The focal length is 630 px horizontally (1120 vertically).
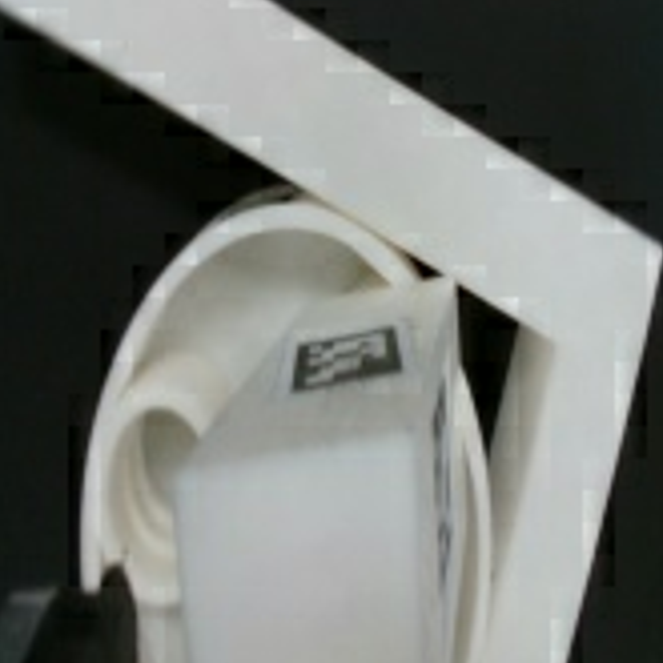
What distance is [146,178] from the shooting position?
17.8 centimetres

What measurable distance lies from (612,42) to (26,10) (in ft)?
0.483

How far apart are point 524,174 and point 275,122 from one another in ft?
0.192

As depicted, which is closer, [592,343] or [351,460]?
[351,460]

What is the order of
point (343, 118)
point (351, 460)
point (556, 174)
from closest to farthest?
point (351, 460) → point (343, 118) → point (556, 174)

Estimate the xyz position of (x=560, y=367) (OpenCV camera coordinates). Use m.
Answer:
(0.056, 0.005, 0.152)

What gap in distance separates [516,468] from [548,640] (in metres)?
0.025

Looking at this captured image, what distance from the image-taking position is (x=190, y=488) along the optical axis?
0.296ft

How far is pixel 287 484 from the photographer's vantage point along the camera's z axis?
9.0 centimetres

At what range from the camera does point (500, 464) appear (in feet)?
0.569

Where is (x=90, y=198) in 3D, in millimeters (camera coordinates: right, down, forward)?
(-66, -21, 179)

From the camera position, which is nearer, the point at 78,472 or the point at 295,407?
the point at 295,407

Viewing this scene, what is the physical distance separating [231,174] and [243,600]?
0.098 meters

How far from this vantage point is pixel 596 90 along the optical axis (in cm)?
17.1

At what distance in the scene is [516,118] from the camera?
17.3 cm

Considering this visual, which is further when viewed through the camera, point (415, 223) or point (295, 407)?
point (415, 223)

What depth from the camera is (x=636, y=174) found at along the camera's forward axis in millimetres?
174

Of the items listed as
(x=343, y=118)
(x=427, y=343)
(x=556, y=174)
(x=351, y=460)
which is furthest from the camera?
(x=556, y=174)

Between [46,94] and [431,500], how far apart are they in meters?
0.129

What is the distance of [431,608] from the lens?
98 mm

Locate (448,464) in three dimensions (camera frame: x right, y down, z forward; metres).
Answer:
(0.024, 0.015, 0.128)

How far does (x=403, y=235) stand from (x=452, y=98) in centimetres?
3.8

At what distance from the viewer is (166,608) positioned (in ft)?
0.564
